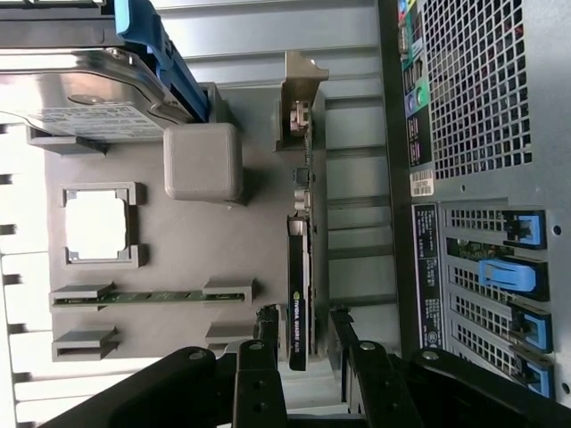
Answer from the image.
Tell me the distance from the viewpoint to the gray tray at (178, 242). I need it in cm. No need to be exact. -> 27 centimeters.
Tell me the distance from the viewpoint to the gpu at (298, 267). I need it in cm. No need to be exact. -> 20 centimeters.
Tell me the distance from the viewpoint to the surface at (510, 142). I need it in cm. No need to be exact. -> 15 centimeters.
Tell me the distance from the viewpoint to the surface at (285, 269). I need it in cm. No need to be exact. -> 27 centimeters.
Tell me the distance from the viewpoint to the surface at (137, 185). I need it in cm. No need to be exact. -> 27 centimeters.
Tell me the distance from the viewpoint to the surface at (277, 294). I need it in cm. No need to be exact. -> 27 centimeters.
